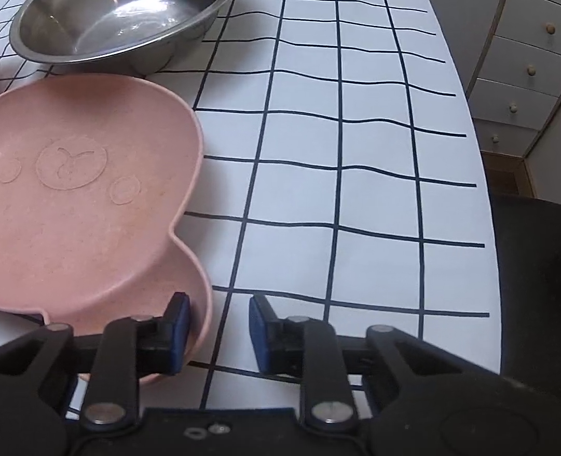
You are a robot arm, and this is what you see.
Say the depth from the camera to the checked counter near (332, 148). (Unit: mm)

approximately 219 millimetres

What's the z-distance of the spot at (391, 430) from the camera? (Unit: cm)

approximately 5.4 centimetres

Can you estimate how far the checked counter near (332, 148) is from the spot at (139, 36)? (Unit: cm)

approximately 19.2 centimetres

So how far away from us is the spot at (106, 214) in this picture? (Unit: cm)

approximately 19.6 centimetres

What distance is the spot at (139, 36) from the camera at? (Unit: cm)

approximately 27.7 centimetres

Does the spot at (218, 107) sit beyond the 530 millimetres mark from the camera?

no

